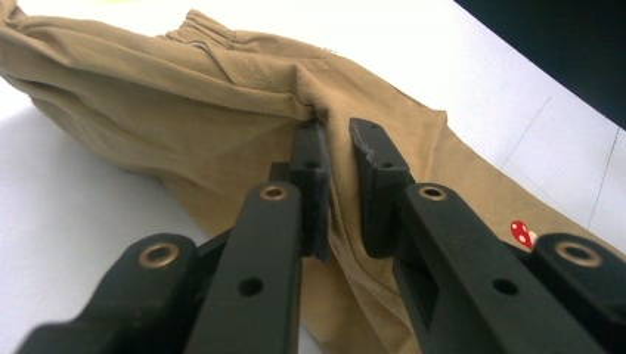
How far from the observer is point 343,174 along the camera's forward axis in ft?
0.334

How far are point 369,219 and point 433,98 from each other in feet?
0.886

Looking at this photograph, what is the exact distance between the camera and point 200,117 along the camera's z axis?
0.462 feet

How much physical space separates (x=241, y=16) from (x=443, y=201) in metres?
0.281

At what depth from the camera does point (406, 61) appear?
0.343m

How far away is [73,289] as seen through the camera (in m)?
0.141

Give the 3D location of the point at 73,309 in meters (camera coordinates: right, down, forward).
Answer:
(-0.103, 0.058, 0.137)

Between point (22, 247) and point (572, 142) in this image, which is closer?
point (22, 247)

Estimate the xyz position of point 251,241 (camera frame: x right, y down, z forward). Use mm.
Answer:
(-12, 13, 64)

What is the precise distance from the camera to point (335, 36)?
1.066 ft

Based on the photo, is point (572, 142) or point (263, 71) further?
point (572, 142)

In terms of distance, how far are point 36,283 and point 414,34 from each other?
0.405m

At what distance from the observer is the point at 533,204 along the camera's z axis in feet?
0.926

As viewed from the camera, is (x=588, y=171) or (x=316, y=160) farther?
(x=588, y=171)

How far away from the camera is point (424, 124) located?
0.927ft

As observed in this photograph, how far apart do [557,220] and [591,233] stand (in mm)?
39

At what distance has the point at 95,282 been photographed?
0.476 ft
